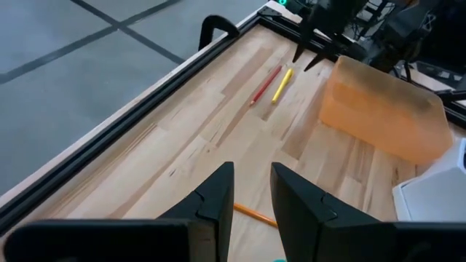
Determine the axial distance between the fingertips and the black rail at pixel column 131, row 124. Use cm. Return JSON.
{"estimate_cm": 28}

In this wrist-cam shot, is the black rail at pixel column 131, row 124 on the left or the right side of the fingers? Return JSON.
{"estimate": "left"}

